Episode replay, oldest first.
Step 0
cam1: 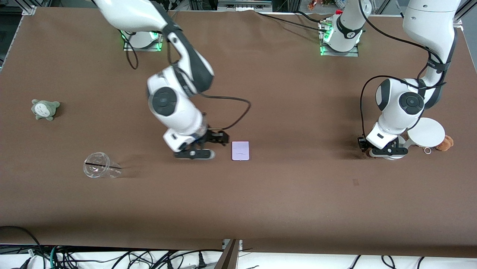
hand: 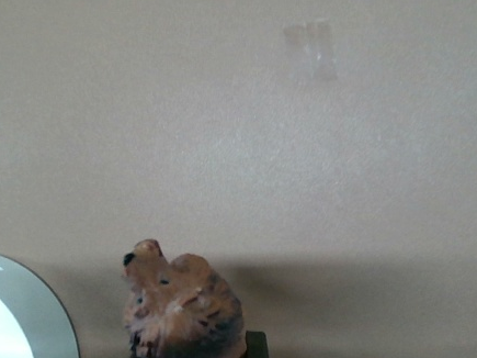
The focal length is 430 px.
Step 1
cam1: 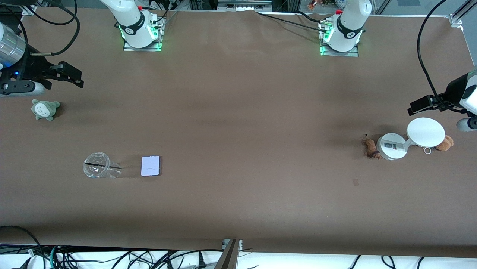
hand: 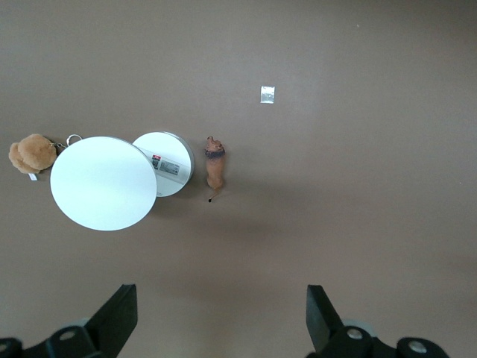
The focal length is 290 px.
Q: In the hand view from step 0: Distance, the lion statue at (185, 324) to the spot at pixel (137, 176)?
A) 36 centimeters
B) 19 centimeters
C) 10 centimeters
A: C) 10 centimeters
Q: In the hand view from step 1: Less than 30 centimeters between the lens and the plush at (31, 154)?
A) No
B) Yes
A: A) No
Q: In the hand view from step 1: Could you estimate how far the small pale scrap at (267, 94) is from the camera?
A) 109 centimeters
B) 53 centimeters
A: B) 53 centimeters
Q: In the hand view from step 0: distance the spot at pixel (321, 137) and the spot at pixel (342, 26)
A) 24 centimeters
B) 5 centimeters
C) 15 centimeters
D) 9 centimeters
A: B) 5 centimeters
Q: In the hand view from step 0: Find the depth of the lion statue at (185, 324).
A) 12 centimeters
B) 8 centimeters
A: A) 12 centimeters
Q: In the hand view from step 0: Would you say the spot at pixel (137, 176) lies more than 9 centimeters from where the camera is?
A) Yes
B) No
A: A) Yes
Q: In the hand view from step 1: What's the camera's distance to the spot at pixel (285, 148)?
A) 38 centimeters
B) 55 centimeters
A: B) 55 centimeters
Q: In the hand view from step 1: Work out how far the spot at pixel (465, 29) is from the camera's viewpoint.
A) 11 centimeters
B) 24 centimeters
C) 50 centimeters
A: C) 50 centimeters
